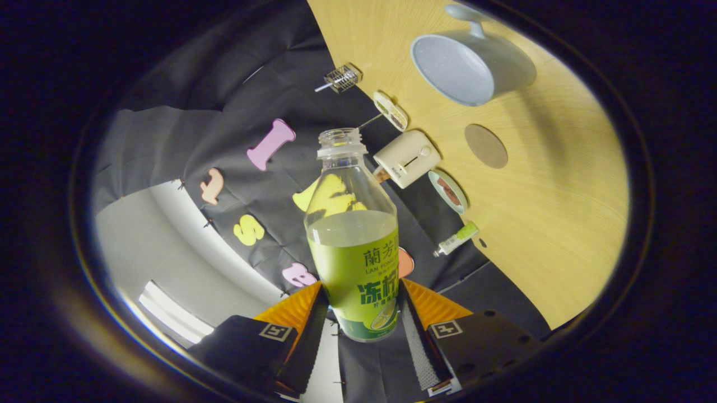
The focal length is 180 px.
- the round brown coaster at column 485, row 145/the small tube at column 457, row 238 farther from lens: small tube
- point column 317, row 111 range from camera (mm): 689
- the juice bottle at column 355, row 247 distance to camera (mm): 93
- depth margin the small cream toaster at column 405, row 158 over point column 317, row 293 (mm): 368
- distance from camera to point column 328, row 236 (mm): 95
